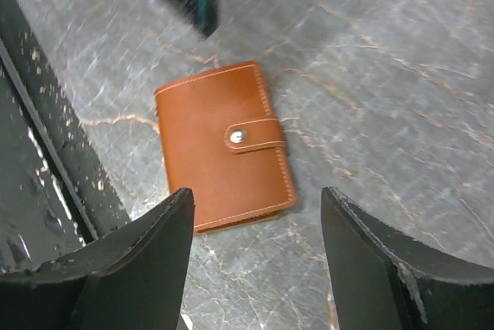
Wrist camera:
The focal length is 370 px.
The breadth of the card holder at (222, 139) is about 8 centimetres.
